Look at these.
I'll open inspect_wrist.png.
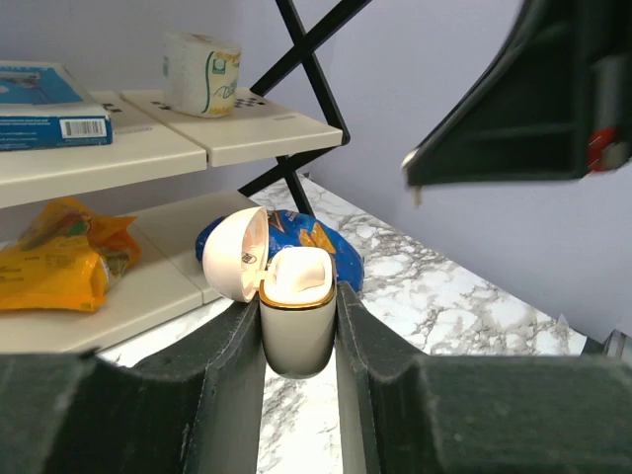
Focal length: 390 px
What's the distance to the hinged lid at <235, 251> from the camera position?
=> 10.2 cm
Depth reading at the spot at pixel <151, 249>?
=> 59.5 cm
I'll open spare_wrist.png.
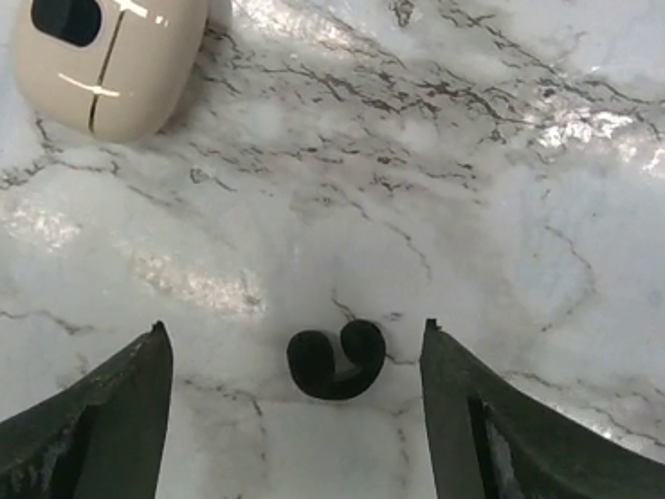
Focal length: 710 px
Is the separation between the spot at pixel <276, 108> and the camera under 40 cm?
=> yep
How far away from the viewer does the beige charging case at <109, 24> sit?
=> 16.8 cm
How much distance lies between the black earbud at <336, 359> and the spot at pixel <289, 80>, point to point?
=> 7.8 cm
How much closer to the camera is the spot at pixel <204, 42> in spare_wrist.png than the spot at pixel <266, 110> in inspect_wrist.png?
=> 43.9 cm
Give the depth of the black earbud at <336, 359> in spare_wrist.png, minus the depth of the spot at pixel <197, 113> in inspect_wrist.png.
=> -33.4 cm
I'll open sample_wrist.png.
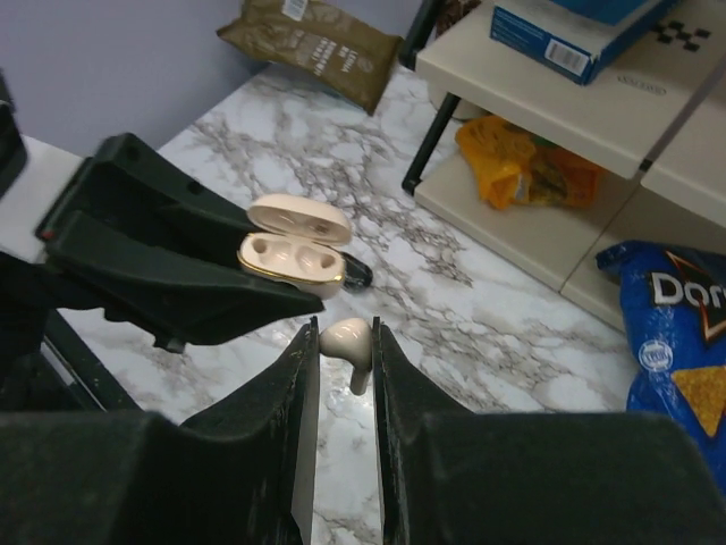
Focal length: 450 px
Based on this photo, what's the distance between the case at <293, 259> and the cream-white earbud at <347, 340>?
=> 10.0 cm
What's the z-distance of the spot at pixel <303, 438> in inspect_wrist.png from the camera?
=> 41.5 cm
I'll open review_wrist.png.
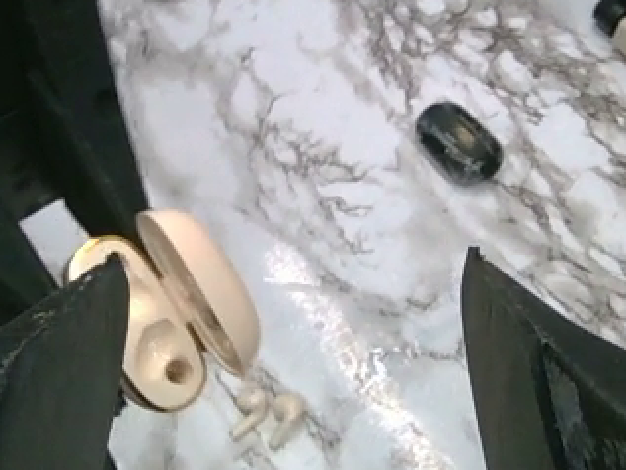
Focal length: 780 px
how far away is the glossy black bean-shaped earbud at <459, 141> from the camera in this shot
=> 50.9 cm
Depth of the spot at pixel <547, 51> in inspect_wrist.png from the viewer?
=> 16.2 cm
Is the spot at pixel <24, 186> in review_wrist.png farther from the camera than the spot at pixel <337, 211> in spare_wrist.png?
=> yep
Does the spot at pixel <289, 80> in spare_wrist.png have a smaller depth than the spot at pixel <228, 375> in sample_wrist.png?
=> yep
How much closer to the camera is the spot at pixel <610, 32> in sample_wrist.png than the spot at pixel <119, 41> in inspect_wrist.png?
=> 17.9 cm
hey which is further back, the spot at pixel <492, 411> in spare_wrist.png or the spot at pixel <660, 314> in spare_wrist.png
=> the spot at pixel <660, 314> in spare_wrist.png
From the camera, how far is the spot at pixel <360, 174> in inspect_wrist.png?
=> 93.1 cm
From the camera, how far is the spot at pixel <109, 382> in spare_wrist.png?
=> 11.3 cm
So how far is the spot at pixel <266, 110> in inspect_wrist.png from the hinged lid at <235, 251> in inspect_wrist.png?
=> 57.4 cm
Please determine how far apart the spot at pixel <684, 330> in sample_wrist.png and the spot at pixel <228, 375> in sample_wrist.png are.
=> 49.2 cm
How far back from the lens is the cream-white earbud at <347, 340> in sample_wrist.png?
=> 12.9 cm
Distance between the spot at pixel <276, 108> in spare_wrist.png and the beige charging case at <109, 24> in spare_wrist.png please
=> 4.7 cm
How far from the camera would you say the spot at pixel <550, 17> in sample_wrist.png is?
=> 40.4 cm
